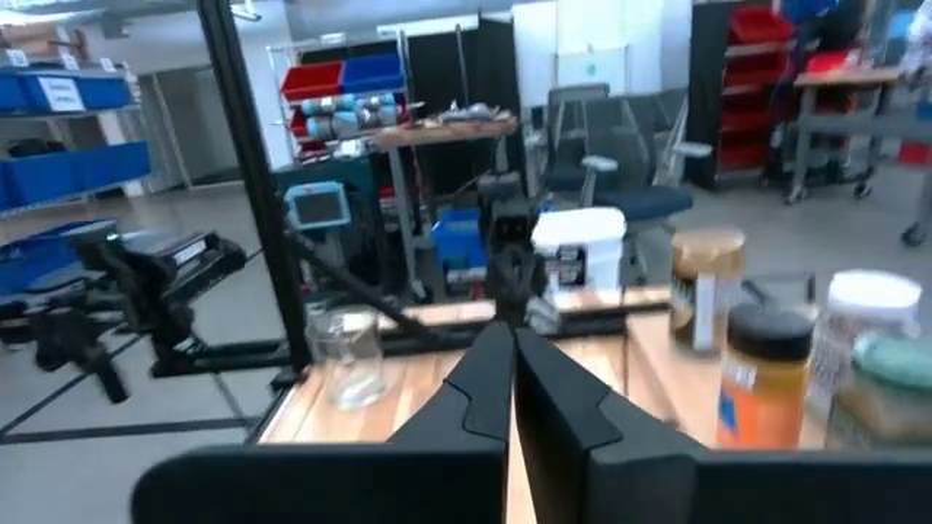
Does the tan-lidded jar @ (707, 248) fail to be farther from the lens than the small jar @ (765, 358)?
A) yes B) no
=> B
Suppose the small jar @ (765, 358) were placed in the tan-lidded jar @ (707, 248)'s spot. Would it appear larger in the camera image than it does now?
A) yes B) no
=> B
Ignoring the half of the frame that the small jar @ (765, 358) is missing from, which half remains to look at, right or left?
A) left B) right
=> B
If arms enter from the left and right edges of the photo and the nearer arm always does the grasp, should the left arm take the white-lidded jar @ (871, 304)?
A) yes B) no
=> B
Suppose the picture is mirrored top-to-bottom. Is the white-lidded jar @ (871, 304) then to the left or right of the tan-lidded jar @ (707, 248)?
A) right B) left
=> A
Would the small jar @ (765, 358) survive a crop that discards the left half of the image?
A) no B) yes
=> B
